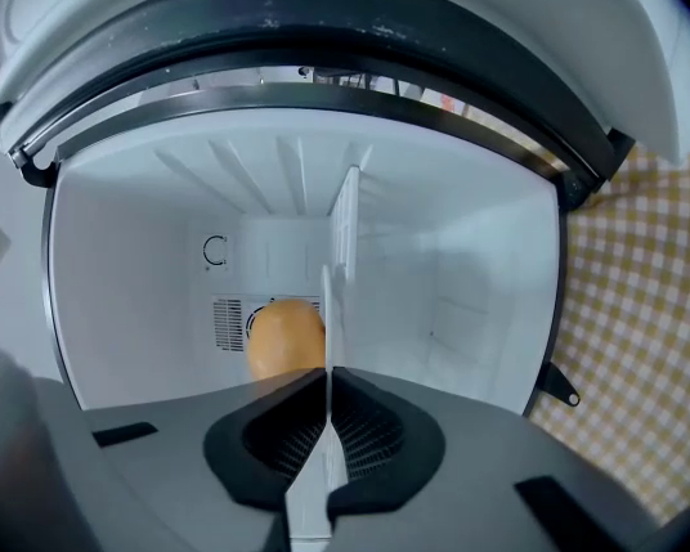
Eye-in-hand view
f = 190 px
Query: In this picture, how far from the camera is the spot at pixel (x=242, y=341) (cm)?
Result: Approx. 28.2 centimetres.
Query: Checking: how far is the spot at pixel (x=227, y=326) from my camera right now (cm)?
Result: Approx. 27.6 centimetres.
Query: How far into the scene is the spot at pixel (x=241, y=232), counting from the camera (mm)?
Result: Approx. 267 millimetres.
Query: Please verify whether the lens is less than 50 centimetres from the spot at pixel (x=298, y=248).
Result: Yes.
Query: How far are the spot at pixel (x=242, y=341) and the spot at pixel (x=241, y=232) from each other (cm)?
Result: Approx. 17.4 centimetres.
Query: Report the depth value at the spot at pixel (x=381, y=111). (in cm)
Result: Approx. 8.2 centimetres.
